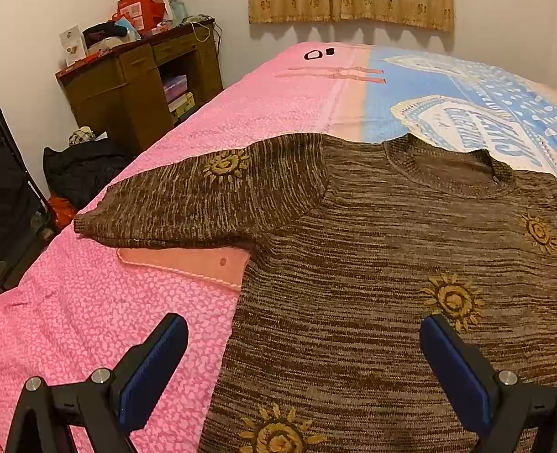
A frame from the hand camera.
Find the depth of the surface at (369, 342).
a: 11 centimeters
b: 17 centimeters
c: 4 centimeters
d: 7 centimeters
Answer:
b
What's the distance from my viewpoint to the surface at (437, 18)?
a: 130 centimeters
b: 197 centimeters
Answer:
a
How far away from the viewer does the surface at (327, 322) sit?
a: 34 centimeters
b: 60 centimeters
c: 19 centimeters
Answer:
c
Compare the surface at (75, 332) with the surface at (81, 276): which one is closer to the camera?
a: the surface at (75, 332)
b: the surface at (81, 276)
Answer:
a
